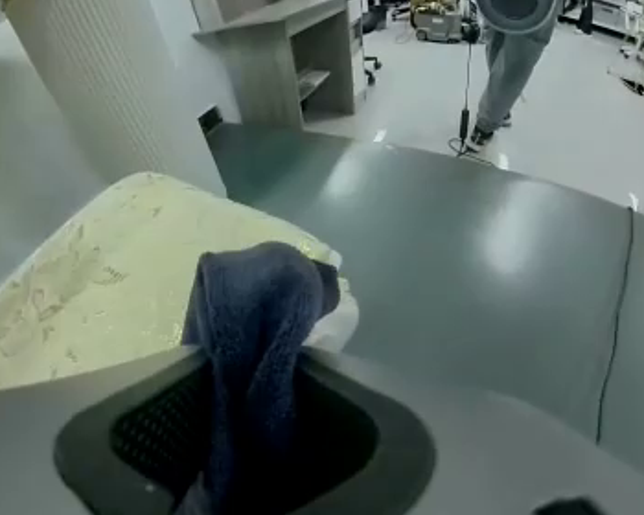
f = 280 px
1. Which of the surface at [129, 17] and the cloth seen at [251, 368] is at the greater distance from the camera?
the surface at [129, 17]
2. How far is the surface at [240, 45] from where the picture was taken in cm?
89.8 cm
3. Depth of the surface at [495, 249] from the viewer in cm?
67.2 cm
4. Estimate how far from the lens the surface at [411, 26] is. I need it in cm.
290.1 cm
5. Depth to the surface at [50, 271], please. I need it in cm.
16.6 cm
